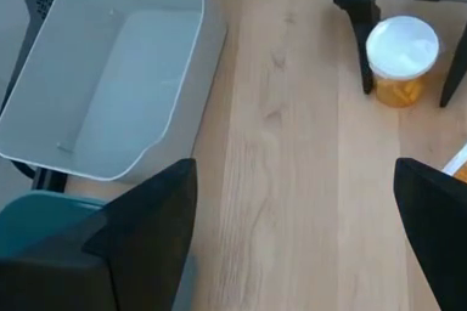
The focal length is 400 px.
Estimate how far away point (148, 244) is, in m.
0.073
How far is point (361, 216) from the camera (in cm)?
28.6
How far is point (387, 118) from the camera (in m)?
0.307
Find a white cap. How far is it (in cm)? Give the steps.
Position in the image: (403, 44)
Edge pixels: (366, 47), (438, 47)
Size in pixels = 438 - 366 = 72 px
Physical size: about 4.5 cm
Depth = focal length * physical size / size in pixels = 400 * 4.5 / 72 = 25.0 cm
